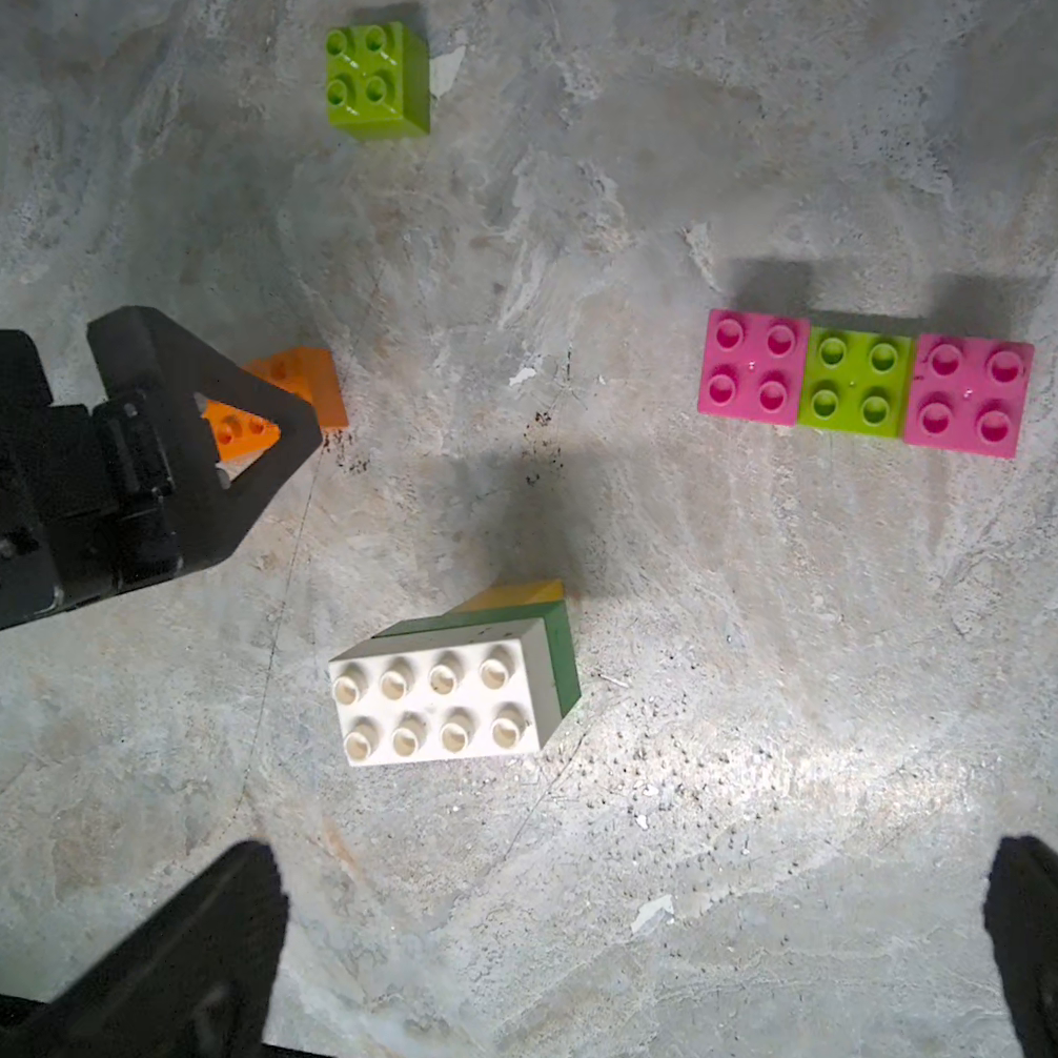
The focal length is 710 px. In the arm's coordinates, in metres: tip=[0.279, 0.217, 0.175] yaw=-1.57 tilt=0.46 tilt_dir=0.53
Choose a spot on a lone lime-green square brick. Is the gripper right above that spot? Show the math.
Lone lime-green square brick: at (378, 80)
Spot straight below the gripper: (741, 590)
Offset right in the image ≈ -0.130 m
Offset up in the image ≈ 0.171 m
Image right, in the arm's axes = (cos(yaw), sin(yaw)) = (cos(-1.57), sin(-1.57)) = (0.001, -1.000)
Image up, in the arm's axes = (-sin(yaw), cos(yaw)) = (1.000, 0.001)
Move = offset right × image right + offset up × image up = -0.130 × (0.001, -1.000) + 0.171 × (1.000, 0.001) = (0.171, 0.130) m
Target = tip + move = (0.279, 0.217) + (0.171, 0.130) = (0.450, 0.347) m
Length of the move = √(0.171² + 0.130²) = 0.215 m
Lined up (within 0.02 m)? 0.215 ≥ 0.02, so no
